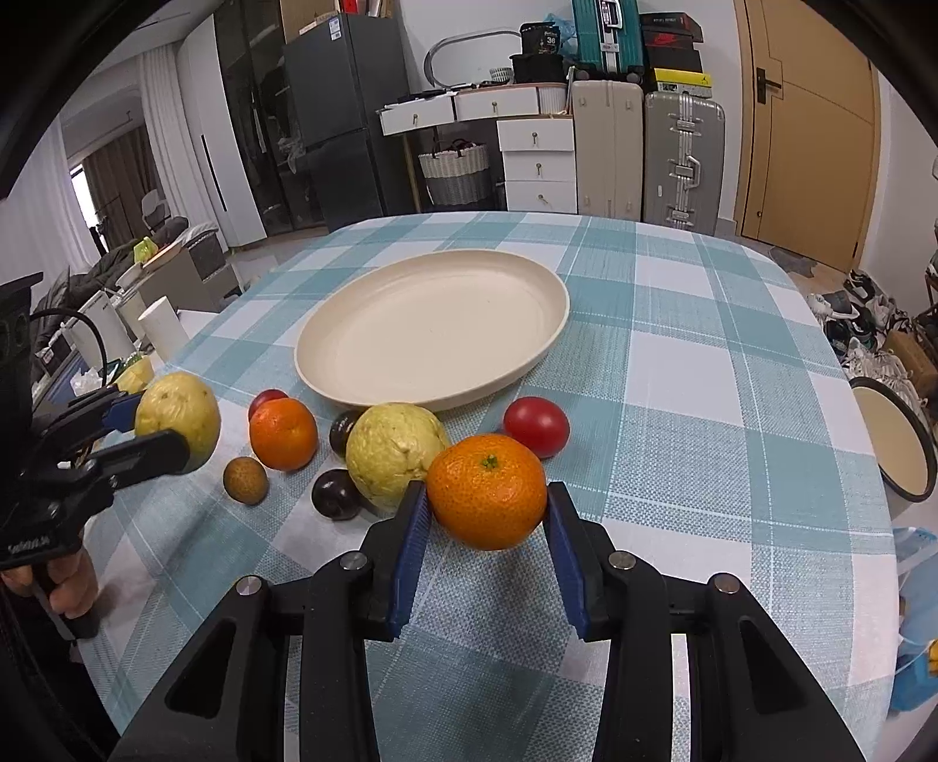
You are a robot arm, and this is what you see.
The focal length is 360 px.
**Nearer to camera: the plate, or the orange mandarin?**
the orange mandarin

**For a two-finger grasp, how wide is the orange mandarin?**
3.7 cm

**Okay, the brown longan versus the teal checked cloth: which one's closer to the camera?**
the brown longan

